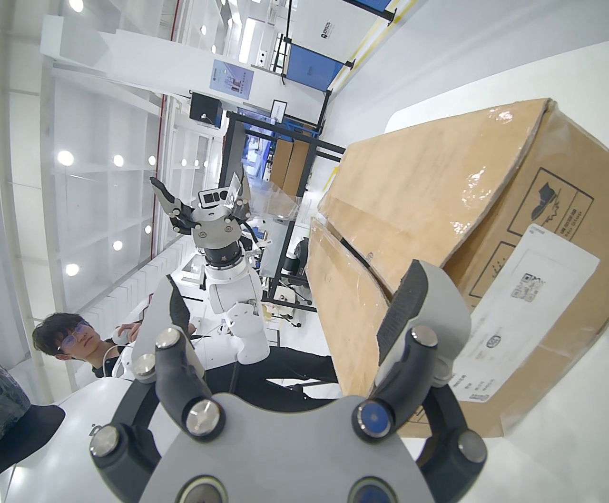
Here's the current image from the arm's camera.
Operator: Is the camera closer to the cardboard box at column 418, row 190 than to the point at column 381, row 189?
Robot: Yes.
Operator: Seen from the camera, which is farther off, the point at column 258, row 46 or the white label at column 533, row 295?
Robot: The more distant is the point at column 258, row 46.
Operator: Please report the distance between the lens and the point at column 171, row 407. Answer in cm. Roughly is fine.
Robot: Somewhere near 6 cm.
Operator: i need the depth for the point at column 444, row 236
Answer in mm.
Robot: It's 132 mm away.
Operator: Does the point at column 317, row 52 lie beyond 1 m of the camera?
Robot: Yes.
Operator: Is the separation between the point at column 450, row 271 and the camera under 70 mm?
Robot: No.
